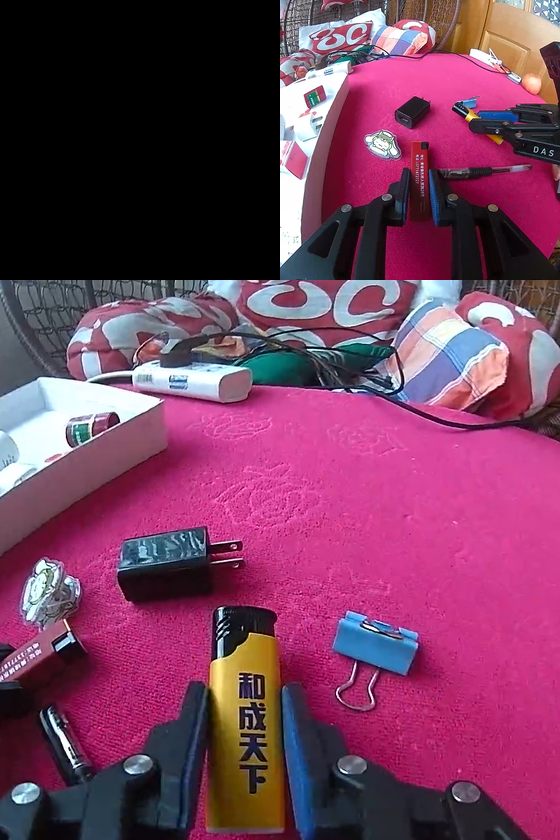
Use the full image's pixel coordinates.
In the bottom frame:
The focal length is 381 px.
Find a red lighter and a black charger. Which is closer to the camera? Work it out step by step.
Red lighter: at (46, 652), depth ≈ 14.4 cm
Black charger: at (165, 562), depth ≈ 16.6 cm
Depths: 14.4 < 16.6
Closer to the camera: red lighter
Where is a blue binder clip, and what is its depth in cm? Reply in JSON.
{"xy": [373, 648], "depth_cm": 14.1}
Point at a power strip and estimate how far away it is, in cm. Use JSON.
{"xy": [193, 380], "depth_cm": 32.6}
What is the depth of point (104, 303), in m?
0.549
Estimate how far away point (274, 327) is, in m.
0.612
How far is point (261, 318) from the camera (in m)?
0.607
